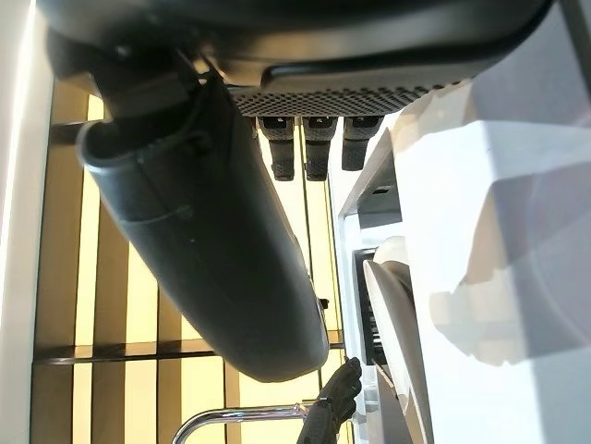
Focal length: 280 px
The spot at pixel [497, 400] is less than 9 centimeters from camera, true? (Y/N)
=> N.
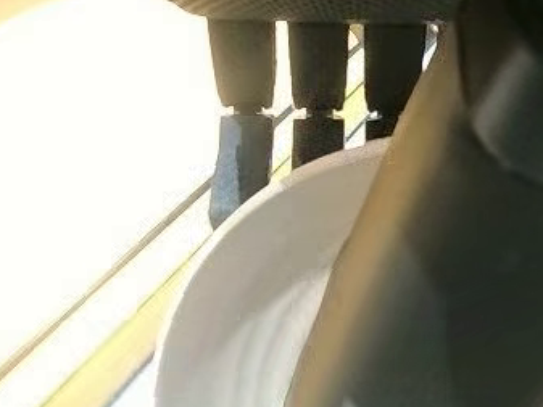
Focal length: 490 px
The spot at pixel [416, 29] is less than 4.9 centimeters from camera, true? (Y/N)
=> N.
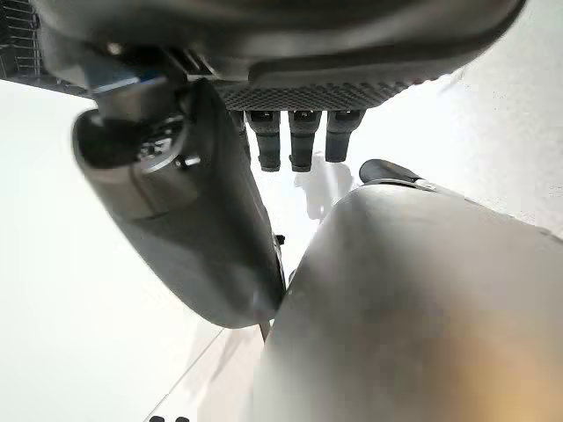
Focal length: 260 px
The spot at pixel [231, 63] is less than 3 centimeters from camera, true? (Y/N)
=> N.
